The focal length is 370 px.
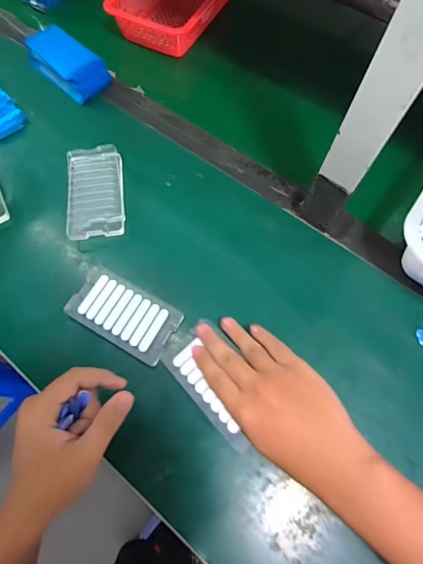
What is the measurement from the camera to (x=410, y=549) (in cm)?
28.7

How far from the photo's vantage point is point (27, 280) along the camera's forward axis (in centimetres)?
45.1

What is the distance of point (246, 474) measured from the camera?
387 millimetres

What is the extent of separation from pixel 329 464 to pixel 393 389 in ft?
0.47

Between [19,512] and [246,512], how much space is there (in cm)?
20.0

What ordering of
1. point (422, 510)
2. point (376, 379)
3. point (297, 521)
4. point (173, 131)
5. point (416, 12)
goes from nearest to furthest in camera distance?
1. point (416, 12)
2. point (422, 510)
3. point (297, 521)
4. point (376, 379)
5. point (173, 131)

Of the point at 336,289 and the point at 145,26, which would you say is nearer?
the point at 336,289

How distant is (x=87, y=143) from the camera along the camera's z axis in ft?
1.69

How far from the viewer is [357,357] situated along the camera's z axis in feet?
1.39

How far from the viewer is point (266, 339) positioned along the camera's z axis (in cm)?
38.8

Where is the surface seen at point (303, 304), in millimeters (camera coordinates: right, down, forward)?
(108, 24, 445)

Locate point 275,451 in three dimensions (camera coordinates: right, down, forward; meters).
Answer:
(0.052, 0.138, 0.328)

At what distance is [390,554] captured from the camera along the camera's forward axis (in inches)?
11.57

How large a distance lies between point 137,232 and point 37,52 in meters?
0.35

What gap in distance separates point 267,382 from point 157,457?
0.442 feet

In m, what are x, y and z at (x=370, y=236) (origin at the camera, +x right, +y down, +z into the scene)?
(0.201, -0.060, 0.472)

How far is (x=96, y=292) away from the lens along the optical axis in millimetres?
429

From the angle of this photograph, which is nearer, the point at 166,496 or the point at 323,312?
the point at 166,496

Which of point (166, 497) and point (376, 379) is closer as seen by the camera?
point (166, 497)

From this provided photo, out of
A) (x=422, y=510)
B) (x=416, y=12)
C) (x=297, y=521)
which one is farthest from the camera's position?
(x=297, y=521)

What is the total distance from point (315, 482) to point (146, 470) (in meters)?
0.16

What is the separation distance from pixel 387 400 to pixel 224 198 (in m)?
0.30

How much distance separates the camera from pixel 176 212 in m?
0.48
